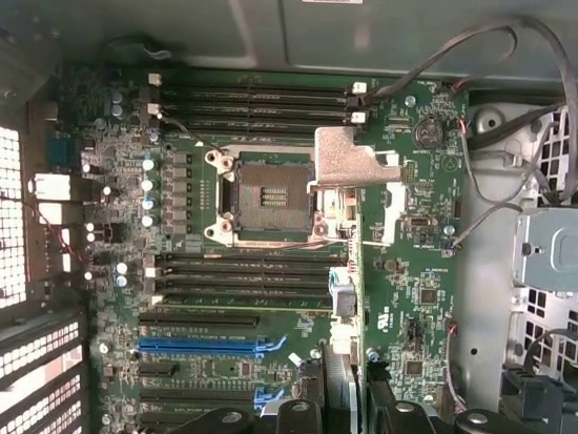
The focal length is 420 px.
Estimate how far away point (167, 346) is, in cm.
31.7
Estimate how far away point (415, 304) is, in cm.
32.4
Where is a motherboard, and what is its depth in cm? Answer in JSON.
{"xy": [270, 225], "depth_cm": 31.2}
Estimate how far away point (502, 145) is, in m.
0.33
